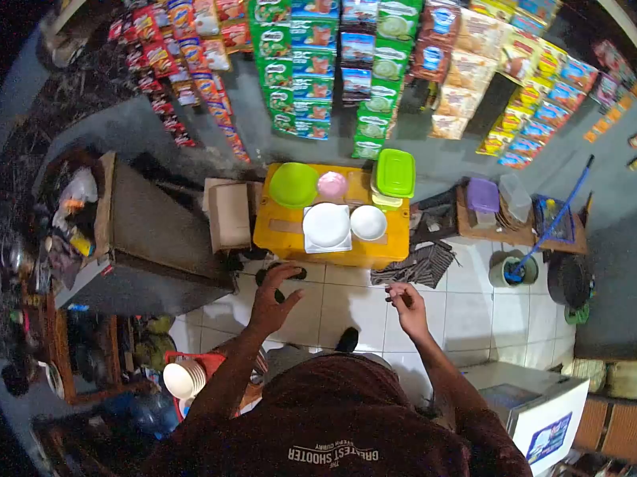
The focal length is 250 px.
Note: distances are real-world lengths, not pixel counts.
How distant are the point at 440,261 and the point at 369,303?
1.879 feet

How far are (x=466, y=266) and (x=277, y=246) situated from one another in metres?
1.28

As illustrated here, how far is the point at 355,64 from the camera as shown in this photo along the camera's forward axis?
434mm

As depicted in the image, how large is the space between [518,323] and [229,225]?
7.228 feet

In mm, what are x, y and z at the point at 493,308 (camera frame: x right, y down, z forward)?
(1247, 505, 1378)

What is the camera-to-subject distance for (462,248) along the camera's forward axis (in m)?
1.50

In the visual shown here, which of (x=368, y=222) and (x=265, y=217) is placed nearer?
(x=368, y=222)

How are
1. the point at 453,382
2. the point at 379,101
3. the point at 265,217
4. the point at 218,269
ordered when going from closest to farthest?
the point at 453,382 < the point at 379,101 < the point at 265,217 < the point at 218,269

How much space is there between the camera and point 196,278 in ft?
4.77

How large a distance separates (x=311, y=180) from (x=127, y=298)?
1.41 meters

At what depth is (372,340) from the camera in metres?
1.42

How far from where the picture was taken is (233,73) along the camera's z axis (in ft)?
2.21

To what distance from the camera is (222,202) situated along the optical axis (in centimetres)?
139.9

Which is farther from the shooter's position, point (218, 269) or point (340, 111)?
point (218, 269)

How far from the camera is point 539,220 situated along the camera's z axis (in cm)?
98.1

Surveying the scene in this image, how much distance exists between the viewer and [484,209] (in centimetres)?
97.4

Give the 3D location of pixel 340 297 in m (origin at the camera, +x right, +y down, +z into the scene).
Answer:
(0.132, 0.371, 1.493)

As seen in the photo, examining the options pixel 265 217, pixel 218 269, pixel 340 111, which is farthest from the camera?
pixel 218 269

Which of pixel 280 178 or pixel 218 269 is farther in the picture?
pixel 218 269

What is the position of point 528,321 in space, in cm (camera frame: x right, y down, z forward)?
(165.5, 66.0, 132.6)

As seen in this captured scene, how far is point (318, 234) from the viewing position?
1047 mm

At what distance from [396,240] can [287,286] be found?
75.2cm

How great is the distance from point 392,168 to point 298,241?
0.53 m
